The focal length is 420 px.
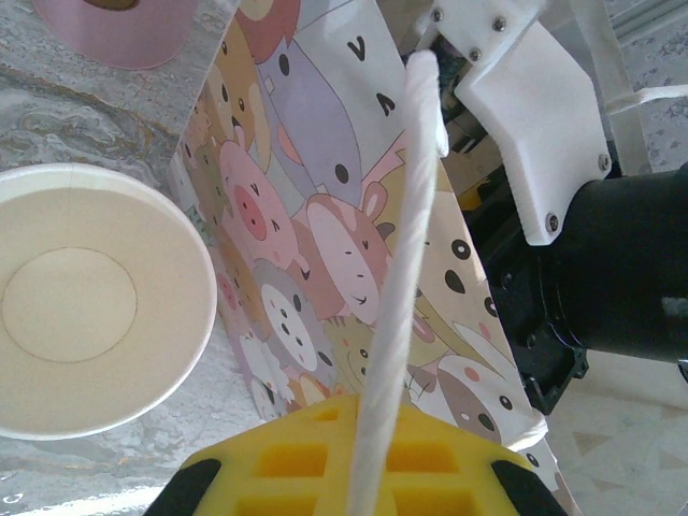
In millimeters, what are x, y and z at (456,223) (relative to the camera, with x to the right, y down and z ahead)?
(27, -9, 106)

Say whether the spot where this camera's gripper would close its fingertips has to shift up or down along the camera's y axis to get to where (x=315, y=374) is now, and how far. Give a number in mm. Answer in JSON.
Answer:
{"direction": "down", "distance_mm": 23}

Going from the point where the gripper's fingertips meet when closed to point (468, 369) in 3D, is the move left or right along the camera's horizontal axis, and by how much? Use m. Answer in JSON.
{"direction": "right", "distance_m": 0.033}

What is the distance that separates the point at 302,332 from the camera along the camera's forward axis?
0.668 ft

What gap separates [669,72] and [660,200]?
0.838m

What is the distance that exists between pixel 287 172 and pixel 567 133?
0.094 m

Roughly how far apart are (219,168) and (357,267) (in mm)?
107

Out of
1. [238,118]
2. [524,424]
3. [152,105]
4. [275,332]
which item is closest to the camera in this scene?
[524,424]

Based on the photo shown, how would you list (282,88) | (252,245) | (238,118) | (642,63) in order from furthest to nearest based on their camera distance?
(642,63)
(252,245)
(238,118)
(282,88)

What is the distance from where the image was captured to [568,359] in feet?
0.465

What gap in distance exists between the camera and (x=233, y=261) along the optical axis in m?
0.243

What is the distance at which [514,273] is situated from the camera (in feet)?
0.407

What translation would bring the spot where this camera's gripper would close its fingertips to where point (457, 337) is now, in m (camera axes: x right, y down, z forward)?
(0.030, -0.012, 0.030)

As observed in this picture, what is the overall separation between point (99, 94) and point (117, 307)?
17.3 centimetres

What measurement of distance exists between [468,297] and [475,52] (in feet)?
0.216

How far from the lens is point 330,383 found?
0.200m

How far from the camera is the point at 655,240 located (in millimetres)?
107

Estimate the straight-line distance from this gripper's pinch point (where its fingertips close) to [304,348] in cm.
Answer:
12.0

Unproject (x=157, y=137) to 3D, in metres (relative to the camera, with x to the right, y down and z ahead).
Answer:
(-0.148, -0.094, 0.323)

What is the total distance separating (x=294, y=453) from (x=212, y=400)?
0.924 feet

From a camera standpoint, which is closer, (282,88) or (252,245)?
(282,88)

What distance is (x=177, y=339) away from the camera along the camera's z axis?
0.173 metres

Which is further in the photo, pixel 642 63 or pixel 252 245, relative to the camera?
pixel 642 63

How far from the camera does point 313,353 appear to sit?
0.203 meters

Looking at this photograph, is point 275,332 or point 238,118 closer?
point 238,118

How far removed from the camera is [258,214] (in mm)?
188

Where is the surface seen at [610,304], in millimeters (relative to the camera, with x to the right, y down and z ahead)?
(73, 13, 117)
